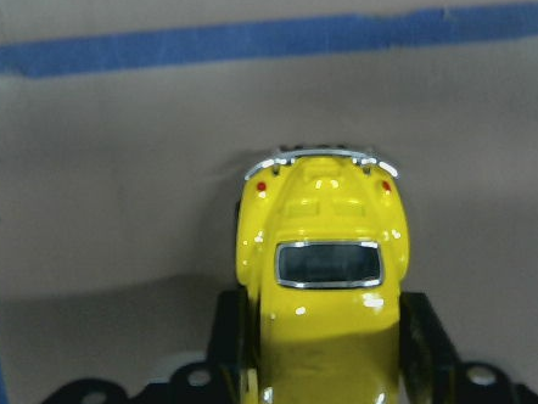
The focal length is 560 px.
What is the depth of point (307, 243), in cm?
13.8
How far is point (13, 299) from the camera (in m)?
0.171
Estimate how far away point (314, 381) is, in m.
0.133
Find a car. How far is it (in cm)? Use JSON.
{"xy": [320, 230], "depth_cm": 13.9}
